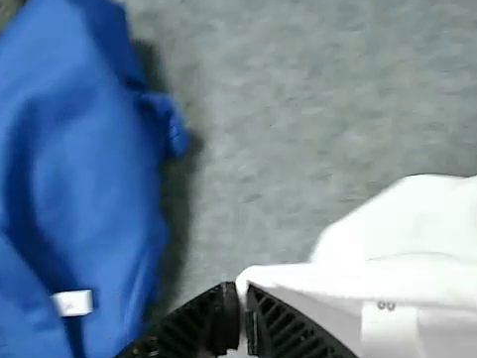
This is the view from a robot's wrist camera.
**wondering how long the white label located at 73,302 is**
2 cm

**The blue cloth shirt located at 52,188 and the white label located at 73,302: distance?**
6 cm

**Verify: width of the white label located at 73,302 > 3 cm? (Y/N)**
N

